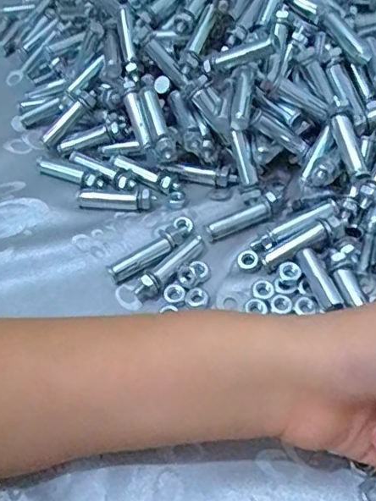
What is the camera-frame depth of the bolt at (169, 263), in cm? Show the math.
Edge pixels: (137, 297), (201, 236)
Real size parallel to the image plane ≈ 5.3 cm
Size in pixels = sqrt((201 - 137)^2 + (297 - 236)^2) = 88 px
Focal length ≈ 510 px
Distance from the camera = focal length * real size / size in pixels = 510 * 5.3 / 88 = 30.7 cm
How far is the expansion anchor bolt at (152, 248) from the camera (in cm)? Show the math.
Edge pixels: (112, 278), (192, 221)
Real size parallel to the image plane ≈ 6.1 cm
Size in pixels = sqrt((192 - 112)^2 + (278 - 221)^2) = 98 px
Distance from the camera = focal length * real size / size in pixels = 510 * 6.1 / 98 = 31.7 cm
